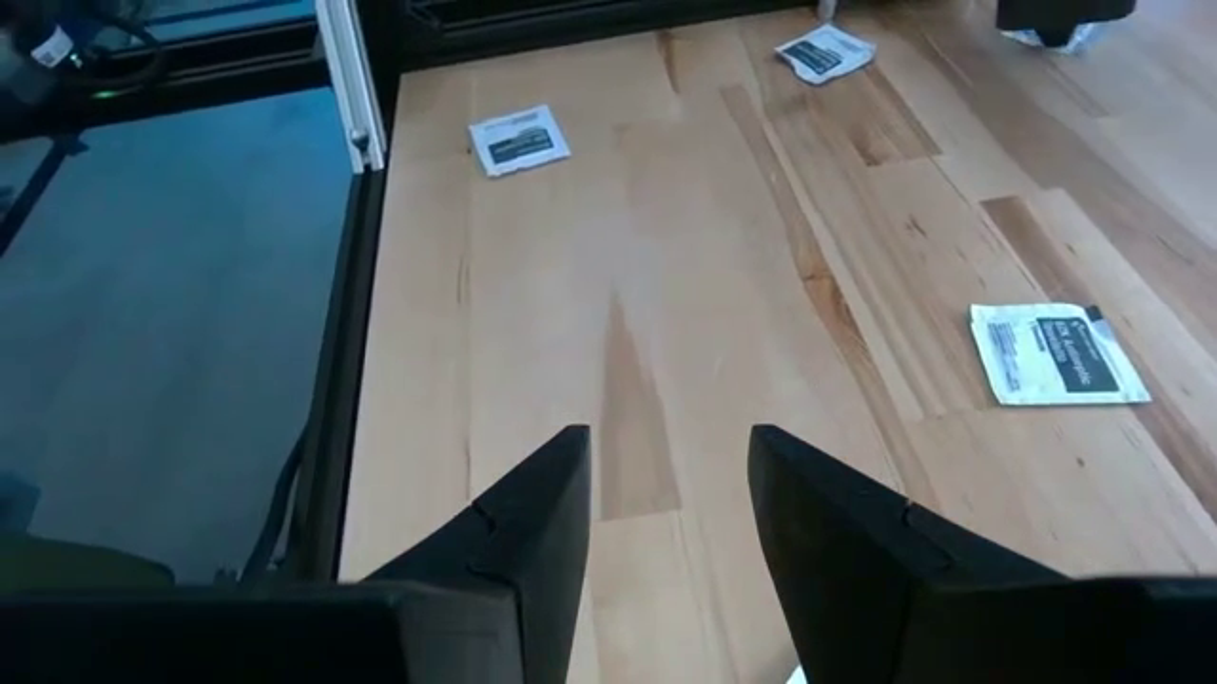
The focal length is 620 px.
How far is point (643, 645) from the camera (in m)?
0.206
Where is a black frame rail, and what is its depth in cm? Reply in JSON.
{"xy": [366, 285], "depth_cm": 31.5}
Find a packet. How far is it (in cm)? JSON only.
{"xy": [1056, 356], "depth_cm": 25.4}
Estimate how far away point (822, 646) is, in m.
0.077
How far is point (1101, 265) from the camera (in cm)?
28.0
